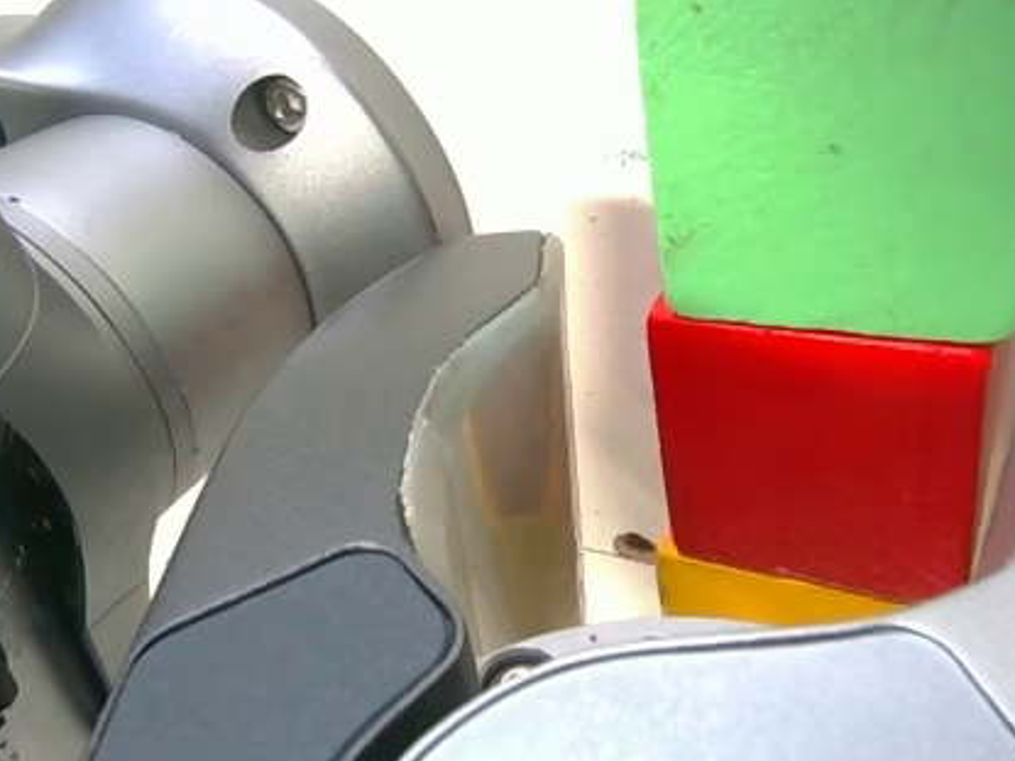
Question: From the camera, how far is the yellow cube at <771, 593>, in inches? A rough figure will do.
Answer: I'd estimate 5 in.

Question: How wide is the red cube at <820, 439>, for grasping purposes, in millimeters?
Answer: Close to 39 mm.

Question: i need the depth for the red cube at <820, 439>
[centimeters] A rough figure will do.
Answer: Estimated at 12 cm.

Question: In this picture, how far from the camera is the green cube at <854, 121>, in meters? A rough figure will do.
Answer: 0.10 m.

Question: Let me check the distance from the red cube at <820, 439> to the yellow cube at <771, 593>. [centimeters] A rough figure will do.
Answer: Around 3 cm, point to point.

